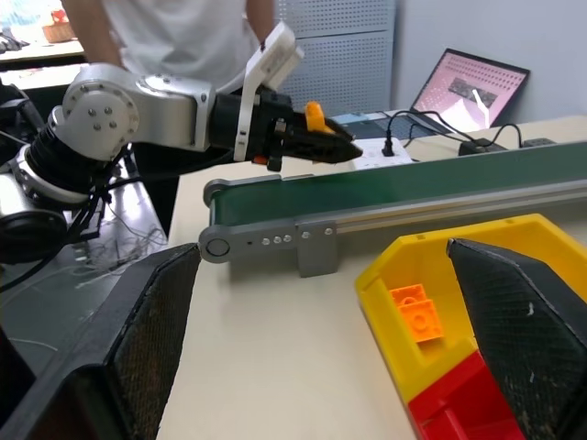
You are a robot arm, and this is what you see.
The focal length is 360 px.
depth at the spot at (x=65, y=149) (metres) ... 0.30
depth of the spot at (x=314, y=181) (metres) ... 0.42
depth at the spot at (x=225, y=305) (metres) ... 0.36
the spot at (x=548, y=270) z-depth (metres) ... 0.07
